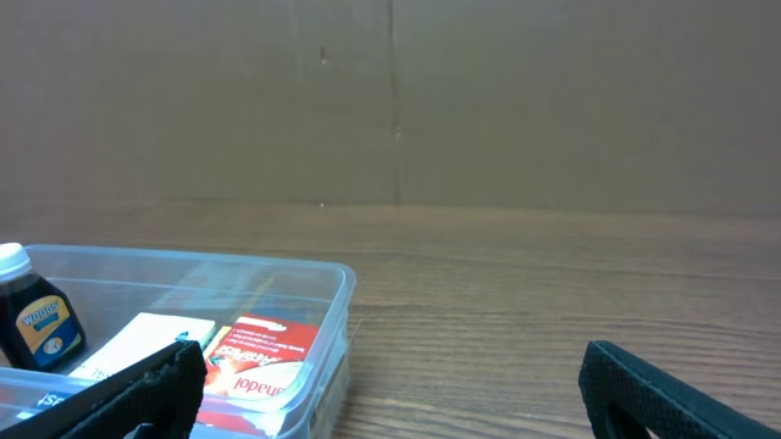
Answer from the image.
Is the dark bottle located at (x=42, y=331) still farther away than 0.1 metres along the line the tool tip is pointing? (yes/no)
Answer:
Yes
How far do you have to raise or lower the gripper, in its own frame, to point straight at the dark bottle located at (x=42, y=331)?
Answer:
Down 0.153 metres
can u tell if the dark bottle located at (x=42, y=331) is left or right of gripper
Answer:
Left
